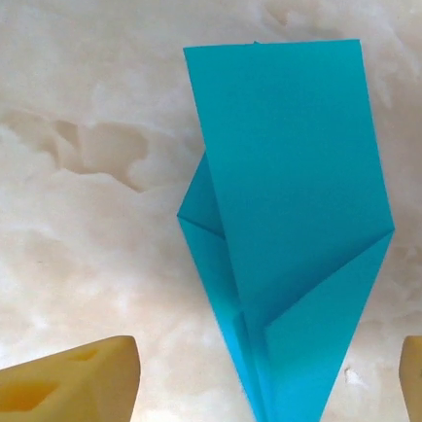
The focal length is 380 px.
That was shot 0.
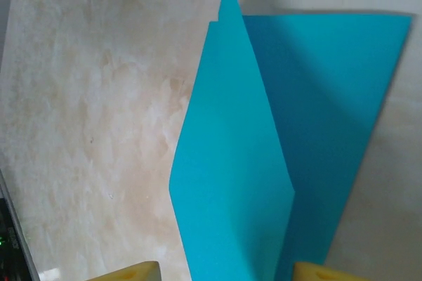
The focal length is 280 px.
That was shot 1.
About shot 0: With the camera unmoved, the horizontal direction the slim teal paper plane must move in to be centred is left.
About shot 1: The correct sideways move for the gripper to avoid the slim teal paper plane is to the left.
